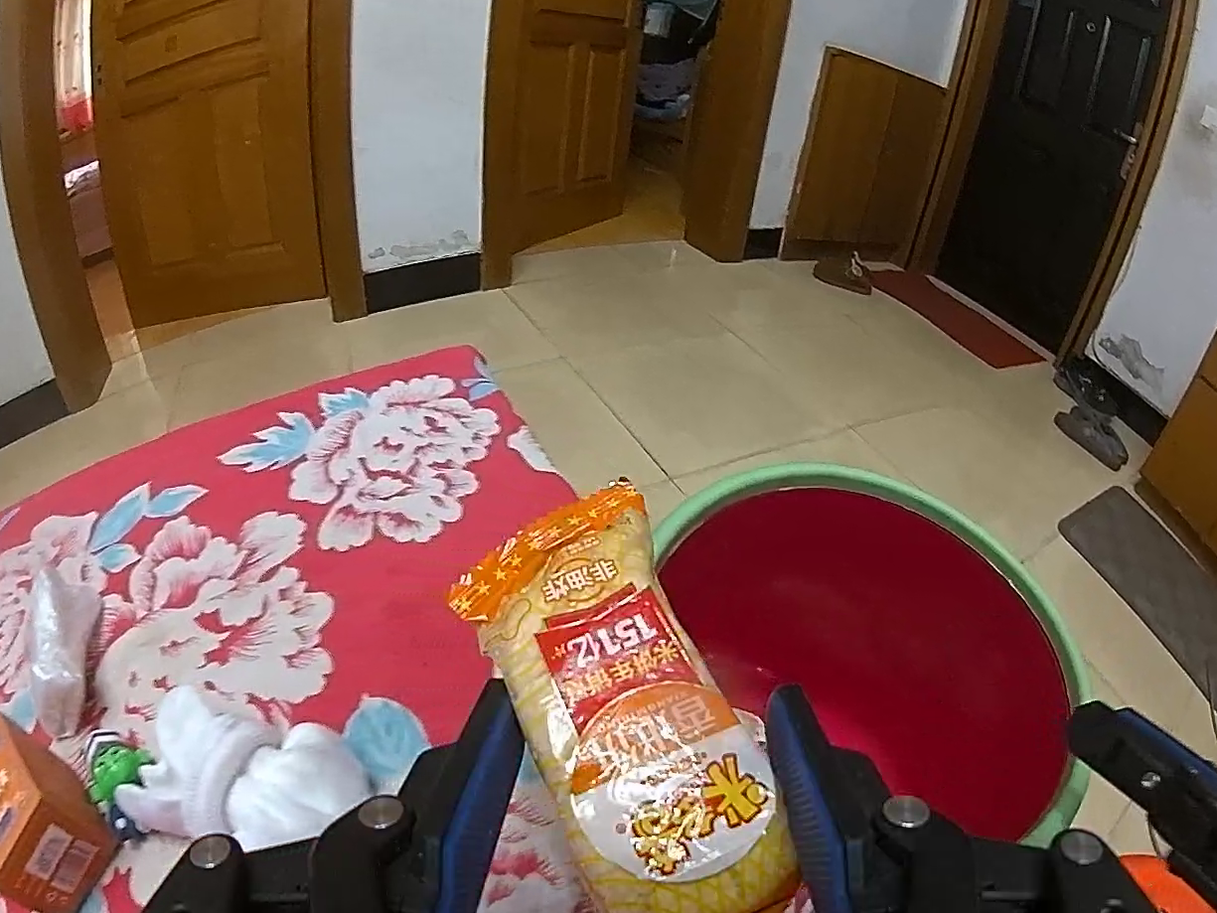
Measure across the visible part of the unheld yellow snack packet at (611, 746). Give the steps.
True size ≈ 3.5 cm
Edge pixels: (542, 775), (726, 700)
Size in pixels = √((726 − 542)² + (775 − 700)²) = 199 px
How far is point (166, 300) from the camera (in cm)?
141.7
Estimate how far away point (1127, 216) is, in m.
1.451
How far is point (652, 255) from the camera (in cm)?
203.3
